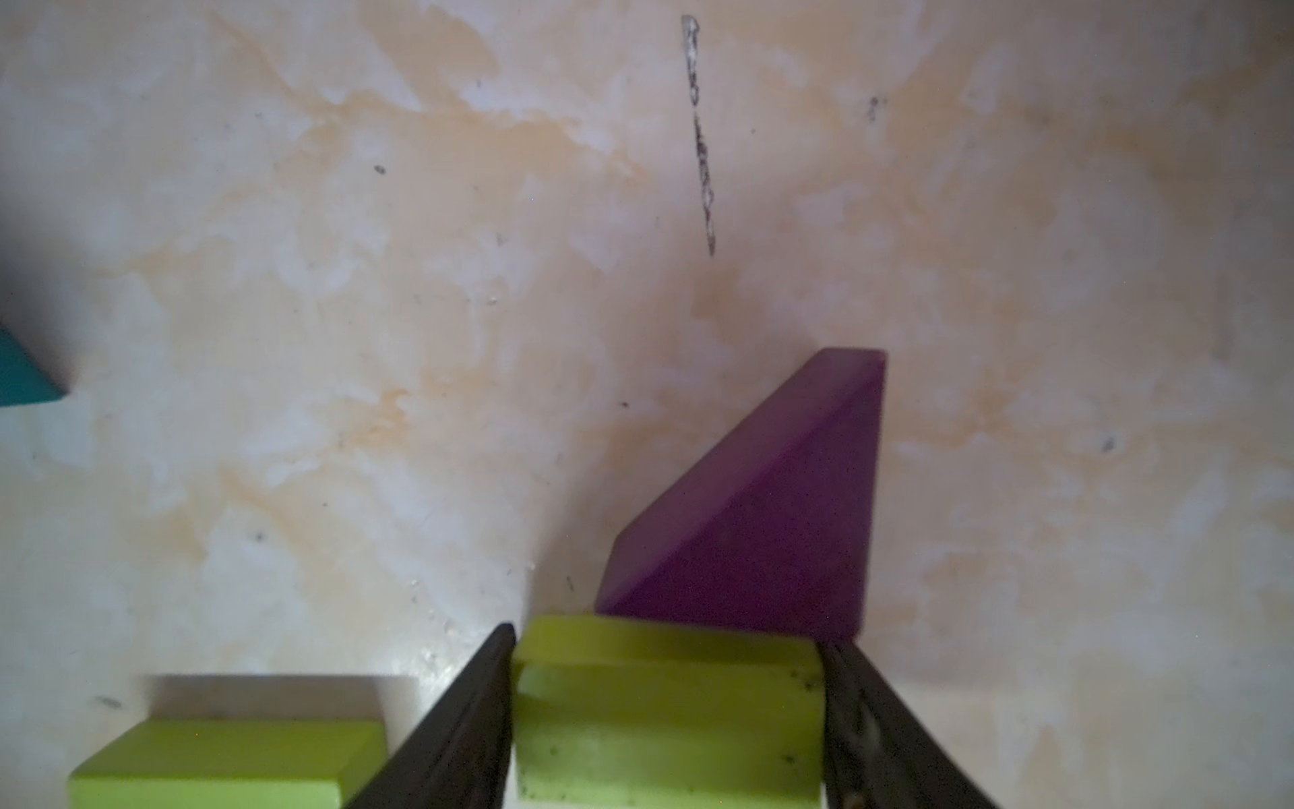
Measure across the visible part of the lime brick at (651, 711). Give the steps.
True size ≈ 5.9 cm
Endpoints: (513, 711), (824, 711)
Size in the image = 824 - 513 = 311 px
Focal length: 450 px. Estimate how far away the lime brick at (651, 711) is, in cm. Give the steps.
Depth = focal length * true size / size in the image = 450 * 5.9 / 311 = 8.5 cm
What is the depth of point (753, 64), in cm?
8.9
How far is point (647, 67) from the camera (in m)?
0.090
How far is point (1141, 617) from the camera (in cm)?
9.7
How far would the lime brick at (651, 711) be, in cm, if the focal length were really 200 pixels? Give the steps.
Depth = focal length * true size / size in the image = 200 * 5.9 / 311 = 3.8 cm
